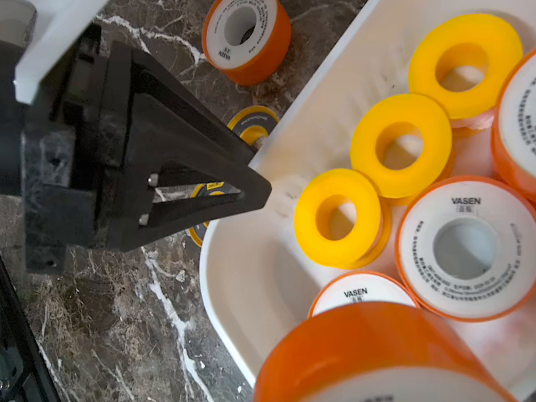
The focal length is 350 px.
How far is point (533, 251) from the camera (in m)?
0.168
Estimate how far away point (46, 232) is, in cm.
12.4
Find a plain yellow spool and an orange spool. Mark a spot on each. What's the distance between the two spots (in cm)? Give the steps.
Plain yellow spool: at (477, 39), depth ≈ 19.1 cm
Orange spool: at (247, 22), depth ≈ 29.0 cm
Difference in the image plane ≈ 15.4 cm
Depth difference = 29.0 - 19.1 = 9.9 cm
Straight-line distance = √(difference in the image plane² + depth difference²) = √(15.4² + 9.9²) = 18.3 cm
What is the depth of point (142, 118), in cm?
12.9
